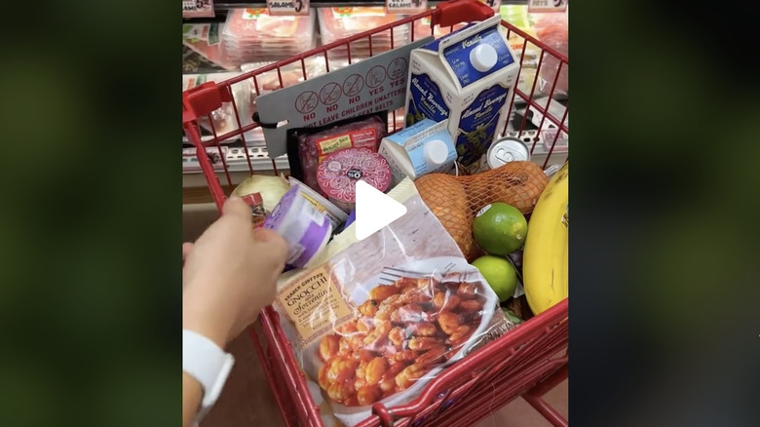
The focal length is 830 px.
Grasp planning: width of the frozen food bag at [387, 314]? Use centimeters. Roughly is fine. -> Maybe 20cm.
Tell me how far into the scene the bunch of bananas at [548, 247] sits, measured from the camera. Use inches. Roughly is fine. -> That's 39in.
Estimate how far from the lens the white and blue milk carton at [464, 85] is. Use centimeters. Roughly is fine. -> Roughly 105cm.
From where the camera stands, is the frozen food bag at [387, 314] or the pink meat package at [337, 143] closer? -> The frozen food bag is the nearer one.
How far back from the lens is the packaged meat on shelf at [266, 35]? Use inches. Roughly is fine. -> Depth: 64in.
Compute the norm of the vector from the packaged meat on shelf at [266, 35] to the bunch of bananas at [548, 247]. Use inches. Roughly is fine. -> They're about 34in apart.
